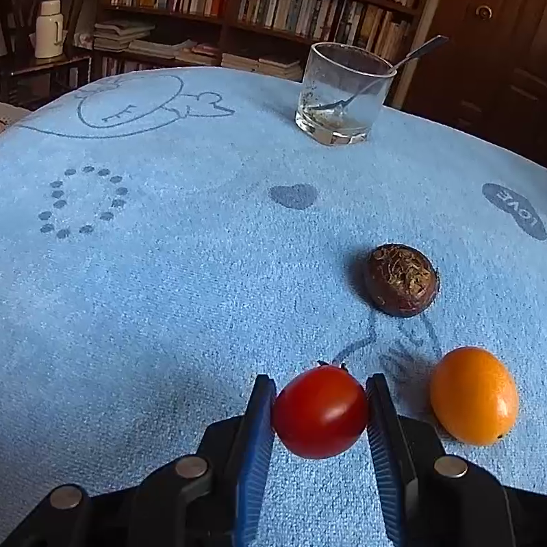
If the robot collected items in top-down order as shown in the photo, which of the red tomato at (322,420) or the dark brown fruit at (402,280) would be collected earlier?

the dark brown fruit

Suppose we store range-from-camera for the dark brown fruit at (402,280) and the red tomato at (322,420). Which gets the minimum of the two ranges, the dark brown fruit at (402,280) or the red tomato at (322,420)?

the red tomato

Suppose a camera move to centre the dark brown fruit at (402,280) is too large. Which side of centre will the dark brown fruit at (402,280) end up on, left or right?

left

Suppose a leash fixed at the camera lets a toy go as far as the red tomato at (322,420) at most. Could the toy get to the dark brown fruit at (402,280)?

no

